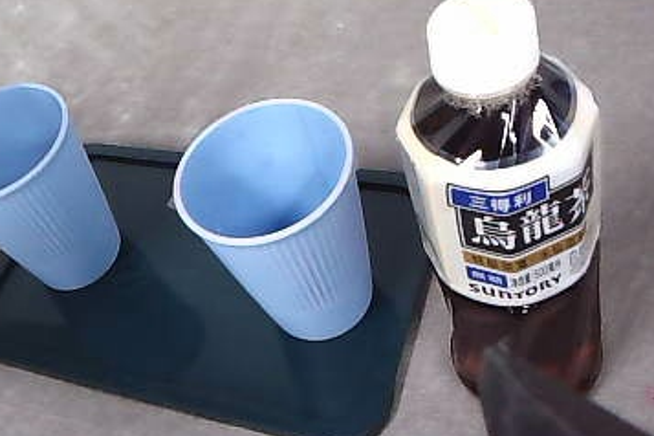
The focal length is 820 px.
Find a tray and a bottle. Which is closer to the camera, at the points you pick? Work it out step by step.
Tray: at (165, 332), depth ≈ 45.0 cm
Bottle: at (501, 130), depth ≈ 24.7 cm
Depths: 24.7 < 45.0
Closer to the camera: bottle
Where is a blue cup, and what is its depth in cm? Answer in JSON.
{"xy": [8, 162], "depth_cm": 47.4}
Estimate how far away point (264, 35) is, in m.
0.587
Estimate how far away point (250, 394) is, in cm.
41.1
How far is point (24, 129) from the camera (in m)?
0.466
